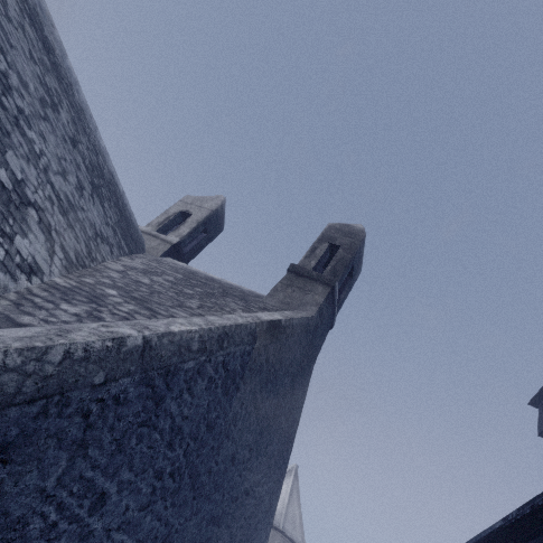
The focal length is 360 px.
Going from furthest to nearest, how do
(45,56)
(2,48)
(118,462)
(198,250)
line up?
(198,250) > (45,56) > (2,48) > (118,462)

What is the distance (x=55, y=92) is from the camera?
667 cm

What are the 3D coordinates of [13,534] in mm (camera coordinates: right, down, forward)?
(-1714, 1749, 2549)

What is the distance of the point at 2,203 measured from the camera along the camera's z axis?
13.2 ft

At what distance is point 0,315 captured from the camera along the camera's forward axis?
3.18 metres

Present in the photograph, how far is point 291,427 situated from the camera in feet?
29.9

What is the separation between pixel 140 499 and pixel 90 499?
930mm

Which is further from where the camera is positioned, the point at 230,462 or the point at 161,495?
the point at 230,462

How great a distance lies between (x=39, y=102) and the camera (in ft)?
18.6

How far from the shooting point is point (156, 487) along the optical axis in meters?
4.15

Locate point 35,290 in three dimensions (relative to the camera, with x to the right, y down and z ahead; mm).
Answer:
(-2631, 203, 4109)

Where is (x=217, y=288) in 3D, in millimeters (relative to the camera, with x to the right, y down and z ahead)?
(-1242, 375, 8439)

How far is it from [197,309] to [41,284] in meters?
2.10

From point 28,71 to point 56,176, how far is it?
5.51ft

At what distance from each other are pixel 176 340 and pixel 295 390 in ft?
18.5

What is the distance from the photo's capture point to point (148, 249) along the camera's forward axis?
37.9 feet

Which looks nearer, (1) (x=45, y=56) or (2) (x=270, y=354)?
(2) (x=270, y=354)

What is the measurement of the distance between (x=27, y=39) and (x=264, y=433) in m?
8.39

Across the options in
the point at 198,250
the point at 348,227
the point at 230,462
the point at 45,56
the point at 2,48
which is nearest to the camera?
the point at 2,48

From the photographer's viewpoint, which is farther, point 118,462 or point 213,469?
point 213,469

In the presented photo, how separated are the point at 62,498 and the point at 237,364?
2460 mm

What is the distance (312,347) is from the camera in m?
8.79

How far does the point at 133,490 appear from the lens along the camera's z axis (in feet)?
12.3
